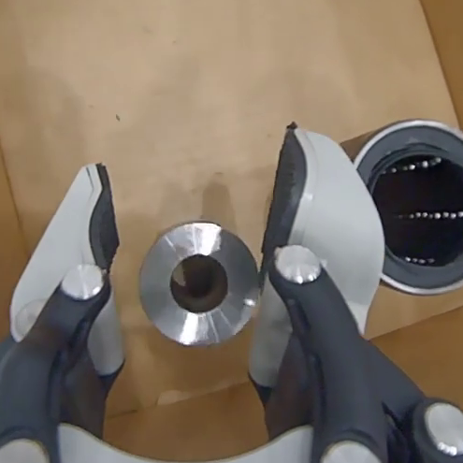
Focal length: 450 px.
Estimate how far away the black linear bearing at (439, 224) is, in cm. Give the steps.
Real size ~ 5.1 cm
Edge pixels: (414, 121), (455, 288)
Apparent size = sqrt((455 - 414)**2 + (288 - 121)**2) = 172 px
Depth = focal length * real size / apparent size = 450 * 5.1 / 172 = 13.3 cm
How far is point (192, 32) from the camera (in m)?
0.200
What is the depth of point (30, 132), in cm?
18.8
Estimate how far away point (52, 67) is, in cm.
19.2
